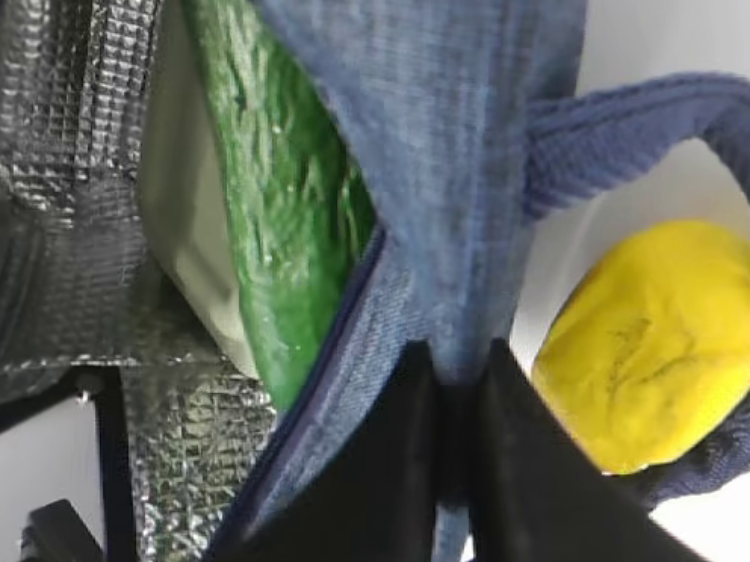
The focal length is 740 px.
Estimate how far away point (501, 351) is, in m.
0.11
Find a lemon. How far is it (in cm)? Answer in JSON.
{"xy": [653, 351], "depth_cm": 16.2}
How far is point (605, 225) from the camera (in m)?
0.21
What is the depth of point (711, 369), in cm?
15.7
